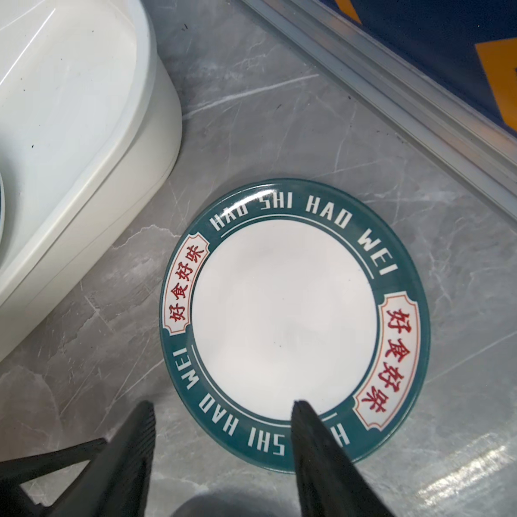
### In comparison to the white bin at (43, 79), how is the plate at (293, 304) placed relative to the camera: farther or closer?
Closer

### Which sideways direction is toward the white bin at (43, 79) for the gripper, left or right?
Left

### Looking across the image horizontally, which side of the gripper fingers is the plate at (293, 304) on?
Right

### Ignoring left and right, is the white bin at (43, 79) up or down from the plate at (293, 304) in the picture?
Up

